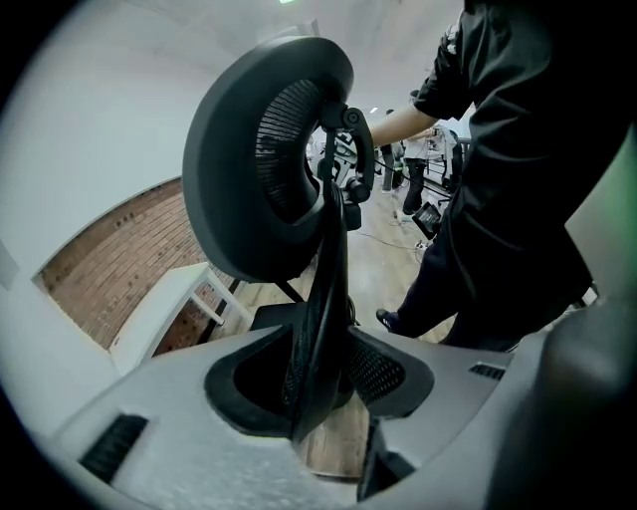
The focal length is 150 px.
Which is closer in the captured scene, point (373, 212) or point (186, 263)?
point (186, 263)

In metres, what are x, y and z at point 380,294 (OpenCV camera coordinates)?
(0.529, 0.348, 1.177)

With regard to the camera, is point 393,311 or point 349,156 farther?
point 393,311

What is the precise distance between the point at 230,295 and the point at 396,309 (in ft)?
4.102

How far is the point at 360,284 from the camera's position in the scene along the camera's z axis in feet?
4.334

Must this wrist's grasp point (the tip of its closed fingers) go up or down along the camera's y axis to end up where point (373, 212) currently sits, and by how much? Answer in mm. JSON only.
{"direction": "up", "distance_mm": 711}

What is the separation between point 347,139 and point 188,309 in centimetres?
176.1

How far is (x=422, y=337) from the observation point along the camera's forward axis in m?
0.802

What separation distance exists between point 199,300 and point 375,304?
156.8 cm

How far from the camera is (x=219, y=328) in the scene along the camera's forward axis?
132.2cm

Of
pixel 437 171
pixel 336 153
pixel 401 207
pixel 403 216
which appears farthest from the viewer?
pixel 437 171

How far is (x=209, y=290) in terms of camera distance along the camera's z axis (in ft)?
4.647

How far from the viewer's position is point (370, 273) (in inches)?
54.67

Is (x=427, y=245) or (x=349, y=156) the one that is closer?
(x=349, y=156)

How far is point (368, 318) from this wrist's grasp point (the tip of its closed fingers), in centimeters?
110.6

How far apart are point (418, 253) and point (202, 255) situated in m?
2.297

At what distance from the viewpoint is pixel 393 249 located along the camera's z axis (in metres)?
1.546

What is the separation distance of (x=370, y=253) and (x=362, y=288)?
19.04 inches

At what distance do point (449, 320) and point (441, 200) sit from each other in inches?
82.96

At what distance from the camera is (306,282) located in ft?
5.076

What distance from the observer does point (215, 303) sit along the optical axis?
145.0cm

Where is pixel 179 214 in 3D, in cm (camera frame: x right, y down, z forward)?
(-137.8, -38.2, 117.1)

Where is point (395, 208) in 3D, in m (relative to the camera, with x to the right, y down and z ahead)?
(1.281, -0.722, 2.247)

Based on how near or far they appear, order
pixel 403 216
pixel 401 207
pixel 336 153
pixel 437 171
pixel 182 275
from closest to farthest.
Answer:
pixel 336 153, pixel 182 275, pixel 403 216, pixel 401 207, pixel 437 171

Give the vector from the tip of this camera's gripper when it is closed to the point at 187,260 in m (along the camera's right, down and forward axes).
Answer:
(-1.299, 0.024, 1.116)

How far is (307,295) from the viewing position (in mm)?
1410

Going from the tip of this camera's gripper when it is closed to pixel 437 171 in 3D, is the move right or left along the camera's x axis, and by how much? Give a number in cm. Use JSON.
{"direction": "right", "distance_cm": 269.7}
